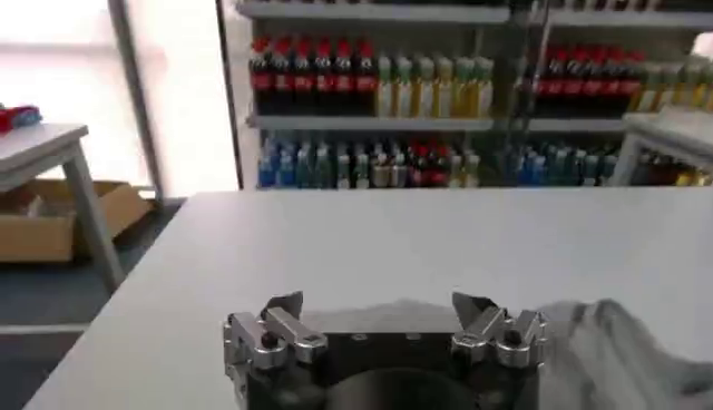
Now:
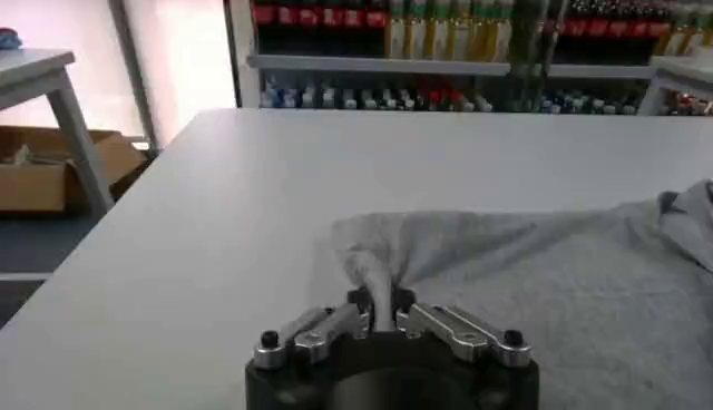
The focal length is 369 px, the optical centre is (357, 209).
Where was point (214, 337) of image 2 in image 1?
out of view
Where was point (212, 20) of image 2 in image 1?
[217, 80]
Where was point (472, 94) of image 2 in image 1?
[460, 145]
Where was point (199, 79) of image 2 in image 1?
[205, 133]
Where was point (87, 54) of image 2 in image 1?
[102, 112]
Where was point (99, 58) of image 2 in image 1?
[112, 116]
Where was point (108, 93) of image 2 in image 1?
[119, 147]
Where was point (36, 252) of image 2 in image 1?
[42, 304]
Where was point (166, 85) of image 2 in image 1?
[173, 139]
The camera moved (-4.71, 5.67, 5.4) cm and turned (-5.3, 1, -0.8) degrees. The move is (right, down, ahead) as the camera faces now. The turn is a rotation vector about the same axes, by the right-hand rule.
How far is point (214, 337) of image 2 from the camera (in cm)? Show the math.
Match in image 1: out of view, so can't triangulate
Estimated depth ≈ 20.4 cm
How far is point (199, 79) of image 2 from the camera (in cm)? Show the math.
Match in image 1: (205, 133)
Lens distortion: small
Without the rotation = (205, 133) rotated by (5.3, -1, 0.8) degrees = (195, 94)
Parallax in y = 94 - 79 = 15 px
Pixels from centre = 94 - 209 = -115 px
Depth = (focal length · move down - pixels from centre · move ahead) / parallax = (369 · 5.67 - (-115) · 5.4) / 15 = (2092.23 - (-621)) / 15 = 2713.23 / 15 = 180.9 cm
